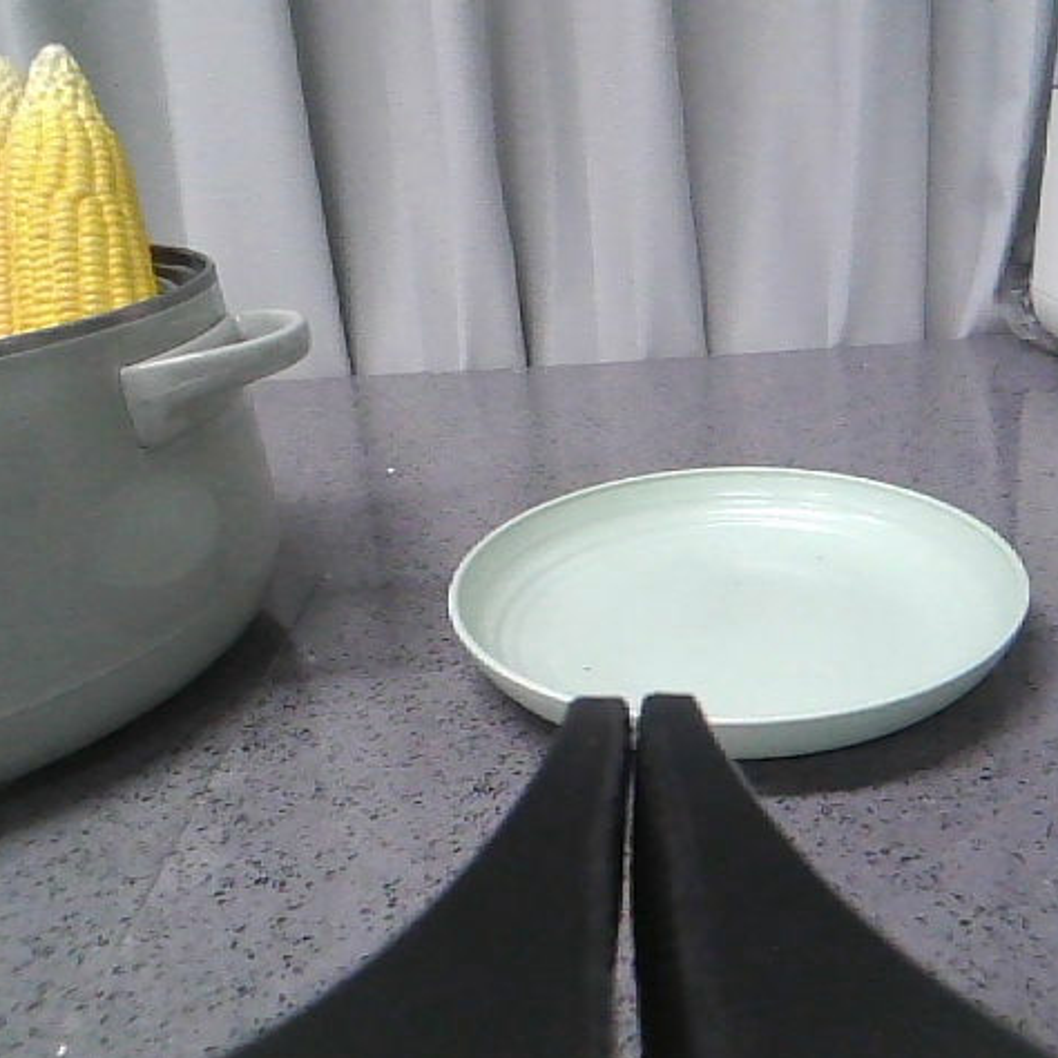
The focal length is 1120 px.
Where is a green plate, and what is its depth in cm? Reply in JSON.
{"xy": [826, 608], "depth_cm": 40.5}
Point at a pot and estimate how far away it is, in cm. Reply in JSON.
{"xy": [103, 525], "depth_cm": 32.0}
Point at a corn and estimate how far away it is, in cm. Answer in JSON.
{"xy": [79, 228], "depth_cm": 38.4}
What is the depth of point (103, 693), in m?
0.329
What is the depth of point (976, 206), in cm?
76.4
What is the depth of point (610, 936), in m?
0.076
